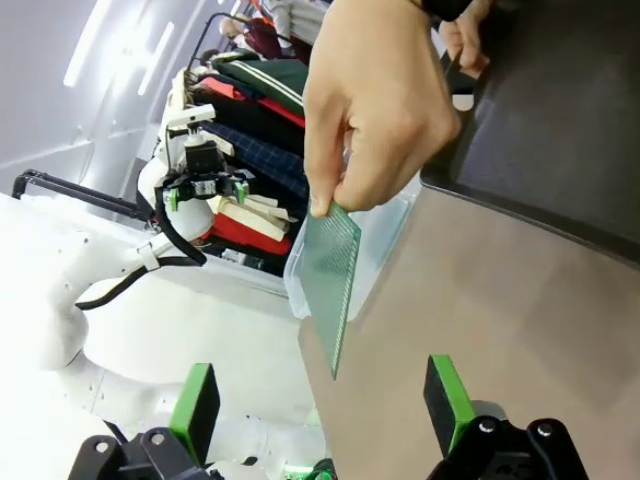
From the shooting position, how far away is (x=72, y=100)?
9.199 ft

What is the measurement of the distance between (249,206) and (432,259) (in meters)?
1.425

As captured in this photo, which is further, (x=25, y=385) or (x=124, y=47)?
(x=124, y=47)

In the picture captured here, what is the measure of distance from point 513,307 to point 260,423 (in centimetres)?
68.2

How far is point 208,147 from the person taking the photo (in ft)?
1.974

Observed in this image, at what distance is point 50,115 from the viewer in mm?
2508

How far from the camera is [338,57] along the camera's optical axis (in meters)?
0.224

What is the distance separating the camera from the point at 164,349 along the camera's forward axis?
5.829 ft

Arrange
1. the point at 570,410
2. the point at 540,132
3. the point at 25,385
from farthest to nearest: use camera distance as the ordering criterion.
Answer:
1. the point at 25,385
2. the point at 540,132
3. the point at 570,410

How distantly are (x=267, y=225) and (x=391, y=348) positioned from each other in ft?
4.793

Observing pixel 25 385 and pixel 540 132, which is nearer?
pixel 540 132

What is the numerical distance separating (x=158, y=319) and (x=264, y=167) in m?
0.879

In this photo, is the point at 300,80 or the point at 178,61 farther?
the point at 178,61

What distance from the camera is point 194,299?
5.958 feet

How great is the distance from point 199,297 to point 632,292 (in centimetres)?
180.1

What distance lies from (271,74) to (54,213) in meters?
1.330

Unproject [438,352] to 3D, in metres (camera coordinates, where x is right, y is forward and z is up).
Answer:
(0.142, 0.445, -0.134)

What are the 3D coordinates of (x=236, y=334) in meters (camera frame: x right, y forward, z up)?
(-0.410, 1.882, -0.462)

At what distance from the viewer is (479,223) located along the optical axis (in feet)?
1.507

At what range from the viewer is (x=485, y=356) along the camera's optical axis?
0.374 metres

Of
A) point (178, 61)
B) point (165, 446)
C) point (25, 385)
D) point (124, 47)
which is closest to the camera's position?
point (165, 446)

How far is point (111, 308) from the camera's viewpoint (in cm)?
169.8

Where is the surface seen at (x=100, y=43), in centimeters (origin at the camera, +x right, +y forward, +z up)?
(-193.3, 282.5, 176.9)
